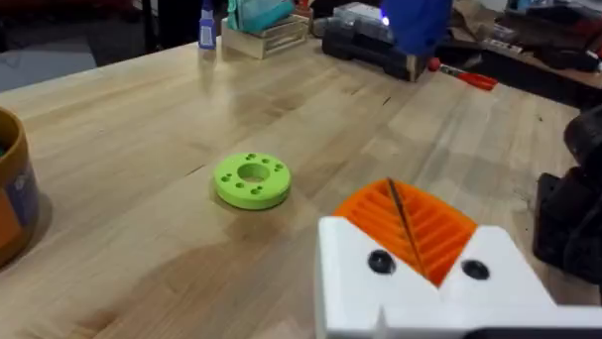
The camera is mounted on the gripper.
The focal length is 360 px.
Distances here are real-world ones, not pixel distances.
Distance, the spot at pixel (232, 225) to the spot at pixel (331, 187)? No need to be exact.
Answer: 14 centimeters.
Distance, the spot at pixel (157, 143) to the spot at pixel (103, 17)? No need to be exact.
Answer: 289 centimeters.
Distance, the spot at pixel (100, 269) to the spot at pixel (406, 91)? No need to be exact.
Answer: 64 centimeters.
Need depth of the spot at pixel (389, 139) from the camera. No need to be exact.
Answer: 58 centimeters.
